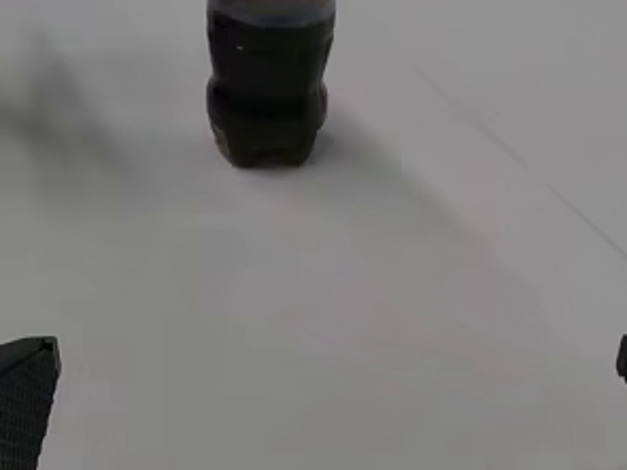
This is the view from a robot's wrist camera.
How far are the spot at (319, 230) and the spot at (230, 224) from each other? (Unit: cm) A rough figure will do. About 4 cm.
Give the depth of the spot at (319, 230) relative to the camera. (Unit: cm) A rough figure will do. About 39 cm.
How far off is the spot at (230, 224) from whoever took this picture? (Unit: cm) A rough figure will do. About 38 cm.
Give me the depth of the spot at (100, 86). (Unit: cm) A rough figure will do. About 47 cm.
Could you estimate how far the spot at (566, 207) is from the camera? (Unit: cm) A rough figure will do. About 42 cm.
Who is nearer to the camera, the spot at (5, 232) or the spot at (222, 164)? The spot at (5, 232).
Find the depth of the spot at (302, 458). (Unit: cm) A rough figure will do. About 28 cm.
